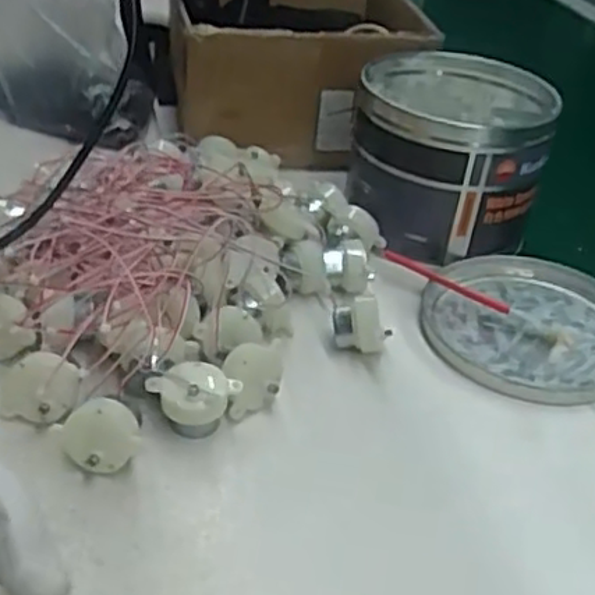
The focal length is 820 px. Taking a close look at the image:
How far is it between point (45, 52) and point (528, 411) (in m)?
0.449

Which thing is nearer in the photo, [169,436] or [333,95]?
[169,436]

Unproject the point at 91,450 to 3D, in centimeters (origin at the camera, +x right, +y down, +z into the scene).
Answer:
(-9.2, 6.8, 36.2)

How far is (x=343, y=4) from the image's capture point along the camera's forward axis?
0.720 metres

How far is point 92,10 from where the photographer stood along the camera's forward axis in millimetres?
639

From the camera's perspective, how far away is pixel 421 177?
0.506 meters

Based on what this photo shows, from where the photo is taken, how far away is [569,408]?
1.430 feet

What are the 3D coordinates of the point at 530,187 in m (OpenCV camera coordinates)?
(0.145, -0.069, 0.518)

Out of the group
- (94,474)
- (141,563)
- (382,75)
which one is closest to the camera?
(141,563)

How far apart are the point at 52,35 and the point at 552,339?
0.425m

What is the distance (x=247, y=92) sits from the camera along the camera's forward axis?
23.61 inches

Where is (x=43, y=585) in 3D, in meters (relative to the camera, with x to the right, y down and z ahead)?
(-0.075, 0.085, 0.239)

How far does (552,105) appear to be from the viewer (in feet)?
1.772

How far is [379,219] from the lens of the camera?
0.532 metres

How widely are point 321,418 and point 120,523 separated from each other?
12.0cm

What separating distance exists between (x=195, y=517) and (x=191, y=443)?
0.044 meters

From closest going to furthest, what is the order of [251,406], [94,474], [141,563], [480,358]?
[141,563], [94,474], [251,406], [480,358]

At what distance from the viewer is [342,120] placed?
620 mm

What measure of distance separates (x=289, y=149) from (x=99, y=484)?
33.6 centimetres

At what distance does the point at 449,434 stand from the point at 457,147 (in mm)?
175

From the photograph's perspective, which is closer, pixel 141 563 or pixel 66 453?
pixel 141 563

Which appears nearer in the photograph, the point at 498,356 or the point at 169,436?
the point at 169,436

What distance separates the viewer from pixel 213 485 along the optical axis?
0.377 m
